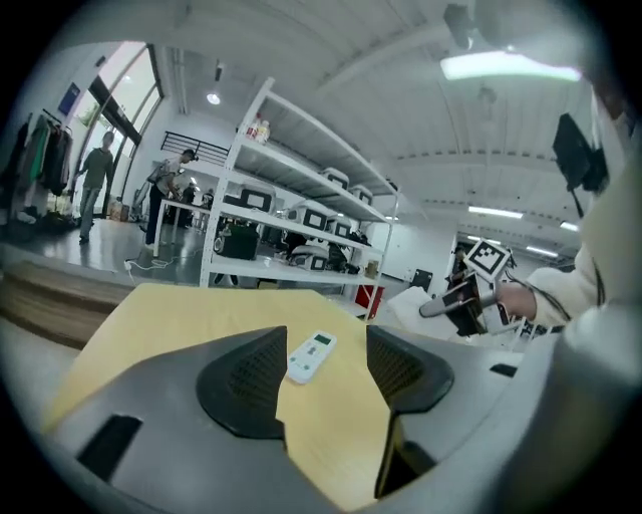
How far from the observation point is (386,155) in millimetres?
2361

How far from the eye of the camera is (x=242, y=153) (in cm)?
87.4

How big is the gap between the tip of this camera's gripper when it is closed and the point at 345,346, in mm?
237

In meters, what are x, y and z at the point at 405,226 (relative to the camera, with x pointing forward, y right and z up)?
(5.378, 3.116, 1.096)

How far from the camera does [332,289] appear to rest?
7.871 ft

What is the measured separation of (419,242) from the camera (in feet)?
16.188

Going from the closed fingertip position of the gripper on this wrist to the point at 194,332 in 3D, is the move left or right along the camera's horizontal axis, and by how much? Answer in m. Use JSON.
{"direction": "left", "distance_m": 0.250}

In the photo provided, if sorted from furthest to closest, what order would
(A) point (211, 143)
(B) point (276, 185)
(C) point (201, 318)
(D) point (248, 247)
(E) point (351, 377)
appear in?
(A) point (211, 143) > (B) point (276, 185) > (D) point (248, 247) > (C) point (201, 318) > (E) point (351, 377)

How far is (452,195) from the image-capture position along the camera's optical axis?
290.8 cm

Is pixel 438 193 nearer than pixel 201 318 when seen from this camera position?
No

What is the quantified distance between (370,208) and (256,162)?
1.178 meters

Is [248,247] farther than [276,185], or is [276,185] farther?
[276,185]

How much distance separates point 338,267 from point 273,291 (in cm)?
145.2

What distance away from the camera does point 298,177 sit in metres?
1.194

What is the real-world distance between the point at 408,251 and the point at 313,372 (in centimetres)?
588.3

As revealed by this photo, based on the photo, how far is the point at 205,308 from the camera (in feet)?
0.961

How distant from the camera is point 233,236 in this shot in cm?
103.7

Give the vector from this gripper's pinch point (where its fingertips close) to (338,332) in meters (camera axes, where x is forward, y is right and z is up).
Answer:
(0.238, 0.026, -0.139)

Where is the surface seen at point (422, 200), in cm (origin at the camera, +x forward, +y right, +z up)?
(379.1, 282.7, 157.5)

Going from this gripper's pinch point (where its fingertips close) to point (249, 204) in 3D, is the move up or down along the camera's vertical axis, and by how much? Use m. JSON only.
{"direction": "up", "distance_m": 0.429}

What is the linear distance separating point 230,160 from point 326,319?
0.951m

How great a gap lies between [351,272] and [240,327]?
1841mm

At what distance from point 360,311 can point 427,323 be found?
6.106ft

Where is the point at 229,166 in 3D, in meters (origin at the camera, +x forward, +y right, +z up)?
(0.705, -0.542, 0.504)

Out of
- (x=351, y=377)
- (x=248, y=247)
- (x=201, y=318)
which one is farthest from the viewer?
(x=248, y=247)

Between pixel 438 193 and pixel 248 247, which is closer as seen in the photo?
pixel 248 247

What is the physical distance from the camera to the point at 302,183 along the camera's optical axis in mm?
1319
